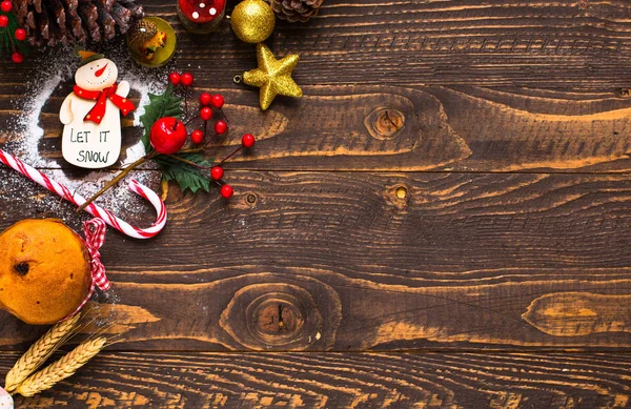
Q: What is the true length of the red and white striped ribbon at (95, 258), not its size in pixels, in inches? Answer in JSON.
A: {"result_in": 2.8}
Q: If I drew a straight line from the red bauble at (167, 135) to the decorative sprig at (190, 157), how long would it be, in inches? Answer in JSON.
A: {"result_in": 1.5}
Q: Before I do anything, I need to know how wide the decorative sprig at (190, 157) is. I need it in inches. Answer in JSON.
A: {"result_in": 3.0}
